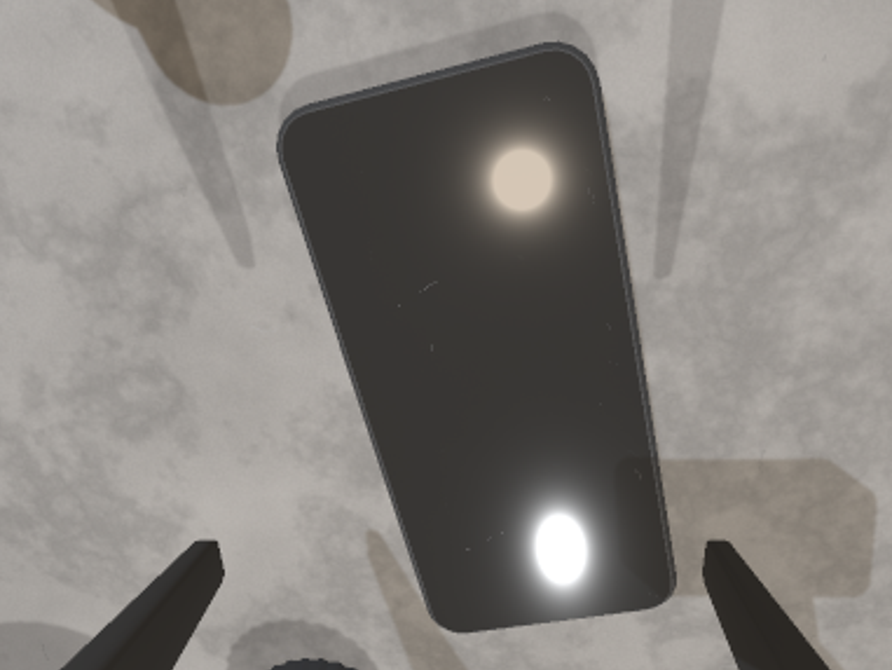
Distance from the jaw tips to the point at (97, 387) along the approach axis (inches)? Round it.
That'd be 2 in.
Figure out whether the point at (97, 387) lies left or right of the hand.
For the point at (97, 387), it's left.
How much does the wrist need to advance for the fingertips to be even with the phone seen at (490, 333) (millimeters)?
43 mm more.
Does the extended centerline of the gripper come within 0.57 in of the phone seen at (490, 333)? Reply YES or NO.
NO.
